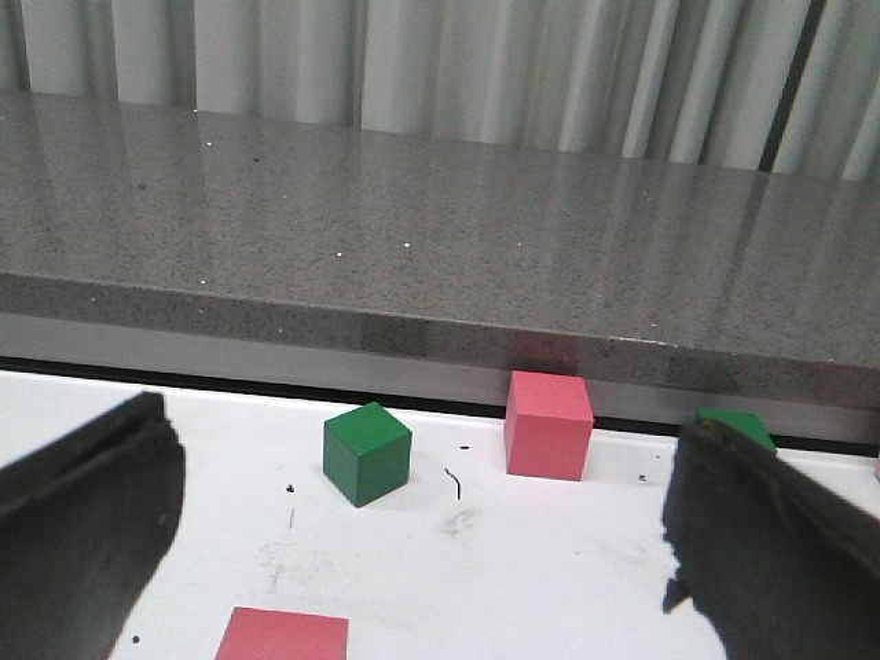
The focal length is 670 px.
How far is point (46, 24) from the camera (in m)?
1.08
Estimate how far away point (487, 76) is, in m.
1.08
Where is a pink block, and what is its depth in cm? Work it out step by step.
Pixel: (547, 422)
Edge pixels: (543, 475), (554, 376)
Size in pixels = √((554 - 543)² + (475 - 376)²) = 100 px
True size ≈ 8.0 cm
Depth = focal length × true size / size in pixels = 670 × 8.0 / 100 = 53.6 cm
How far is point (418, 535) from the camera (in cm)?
47.5
